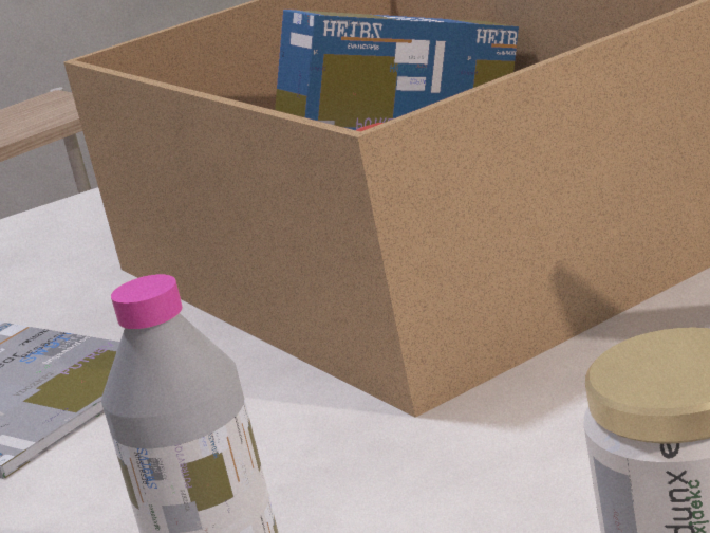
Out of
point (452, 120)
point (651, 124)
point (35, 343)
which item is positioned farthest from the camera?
point (35, 343)

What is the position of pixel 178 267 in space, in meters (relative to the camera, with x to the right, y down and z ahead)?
(-0.127, 0.000, 1.075)

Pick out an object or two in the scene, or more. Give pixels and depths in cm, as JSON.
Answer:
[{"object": "bottle", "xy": [181, 421], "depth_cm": 66.7}, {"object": "jar", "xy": [687, 436], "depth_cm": 55.2}, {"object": "box", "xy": [384, 63], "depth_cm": 104.6}]

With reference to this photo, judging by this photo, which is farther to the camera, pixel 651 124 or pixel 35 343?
pixel 35 343

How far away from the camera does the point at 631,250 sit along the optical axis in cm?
92.1

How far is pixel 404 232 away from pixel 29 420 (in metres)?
0.280

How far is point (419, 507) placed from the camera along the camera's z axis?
0.764 meters

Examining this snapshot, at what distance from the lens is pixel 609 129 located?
89.0 cm

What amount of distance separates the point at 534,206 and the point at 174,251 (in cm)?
30.8

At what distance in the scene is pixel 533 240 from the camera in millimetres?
875

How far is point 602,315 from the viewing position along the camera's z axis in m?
0.919

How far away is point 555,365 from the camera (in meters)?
0.880

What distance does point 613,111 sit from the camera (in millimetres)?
888

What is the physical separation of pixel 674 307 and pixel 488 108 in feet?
0.612

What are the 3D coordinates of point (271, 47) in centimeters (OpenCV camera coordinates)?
(-6.7, -17.6, 120.3)

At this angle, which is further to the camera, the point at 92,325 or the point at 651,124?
the point at 92,325

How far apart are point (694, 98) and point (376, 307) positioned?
24.8 centimetres

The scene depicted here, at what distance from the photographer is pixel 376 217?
81.0 cm
